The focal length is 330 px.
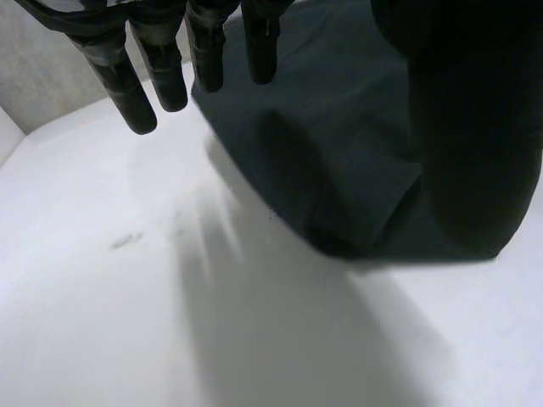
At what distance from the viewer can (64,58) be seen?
658mm

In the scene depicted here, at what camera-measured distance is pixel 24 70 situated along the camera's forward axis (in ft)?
2.135

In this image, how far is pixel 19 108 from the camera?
26.77 inches

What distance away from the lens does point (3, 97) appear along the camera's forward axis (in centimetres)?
66.4

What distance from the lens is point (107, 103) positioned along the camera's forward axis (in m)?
0.678

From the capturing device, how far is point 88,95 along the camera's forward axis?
27.77 inches
